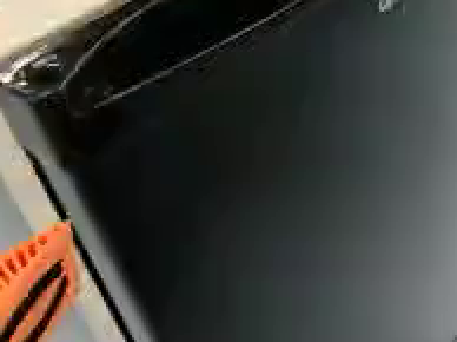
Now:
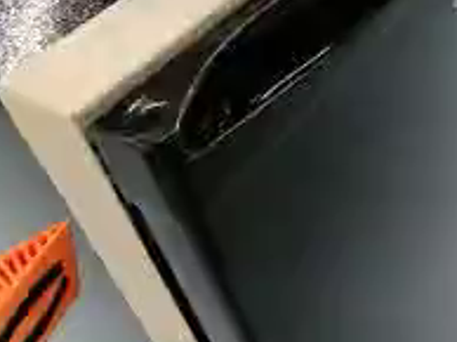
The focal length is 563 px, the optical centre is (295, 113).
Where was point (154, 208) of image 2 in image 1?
[48, 160]
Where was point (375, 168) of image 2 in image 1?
[285, 151]
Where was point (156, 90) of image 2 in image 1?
[58, 53]
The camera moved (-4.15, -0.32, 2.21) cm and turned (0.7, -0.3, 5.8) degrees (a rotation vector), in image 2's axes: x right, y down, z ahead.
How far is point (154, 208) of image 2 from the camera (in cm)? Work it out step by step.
In image 1: (48, 160)
Lens distortion: small
Corrected for the turn = (48, 160) rotated by (-0.7, 0.3, -5.8) degrees = (58, 191)
Disparity in x = 58 - 154 = -96 px
Pixels from centre = 58 - 295 = -237 px
Depth = (focal length × move right - pixels from centre × move ahead) / disparity = (563 × (-4.15) - (-237) × 2.21) / (-96) = (-2336.45 - (-523.77)) / (-96) = -1812.68 / (-96) = 18.9 cm
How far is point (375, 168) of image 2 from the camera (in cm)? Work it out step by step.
In image 1: (285, 151)
Lens distortion: small
Corrected for the turn = (285, 151) rotated by (-0.7, 0.3, -5.8) degrees = (292, 159)
Disparity in x = 292 - 375 = -83 px
Pixels from centre = 292 - 295 = -3 px
Depth = (focal length × move right - pixels from centre × move ahead) / disparity = (563 × (-4.15) - (-3) × 2.21) / (-83) = (-2336.45 - (-6.63)) / (-83) = -2329.82 / (-83) = 28.1 cm
